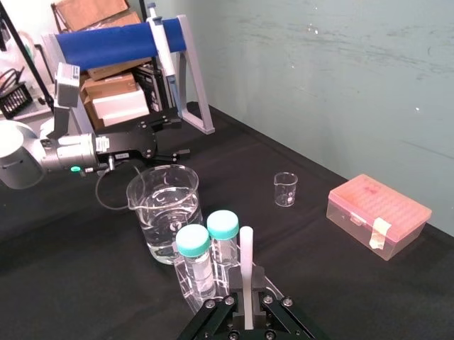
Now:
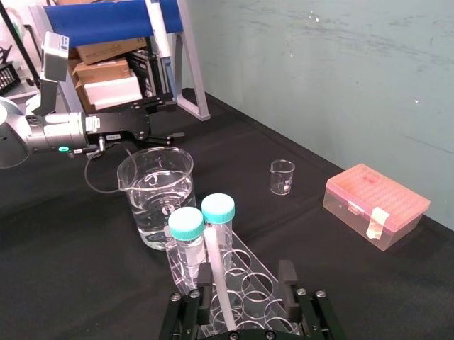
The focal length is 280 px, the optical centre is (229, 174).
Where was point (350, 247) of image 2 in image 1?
[354, 257]
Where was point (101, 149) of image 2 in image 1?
[111, 168]
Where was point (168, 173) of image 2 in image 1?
[175, 189]
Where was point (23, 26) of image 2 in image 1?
[34, 46]
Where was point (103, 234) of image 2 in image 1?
[115, 250]
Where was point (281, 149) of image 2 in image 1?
[285, 161]
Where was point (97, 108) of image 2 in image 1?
[105, 123]
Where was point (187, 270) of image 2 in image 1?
[195, 284]
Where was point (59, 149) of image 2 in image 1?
[72, 169]
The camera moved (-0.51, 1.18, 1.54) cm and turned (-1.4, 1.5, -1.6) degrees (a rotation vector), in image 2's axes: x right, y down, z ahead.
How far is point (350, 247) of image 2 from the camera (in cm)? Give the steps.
Same point in image 1: (354, 257)
Lens distortion: small
Without the rotation = (354, 257) rotated by (1.4, -1.5, 1.6) degrees = (342, 252)
Disparity in x = 342 - 350 = -8 px, too small to triangulate
Depth ≈ 39.1 cm
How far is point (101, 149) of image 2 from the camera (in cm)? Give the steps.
Same point in image 1: (111, 168)
Lens distortion: small
Without the rotation = (111, 168) rotated by (1.4, -1.5, 1.6) degrees = (102, 158)
Disparity in y = 158 - 149 = 9 px, too small to triangulate
Depth ≈ 42.1 cm
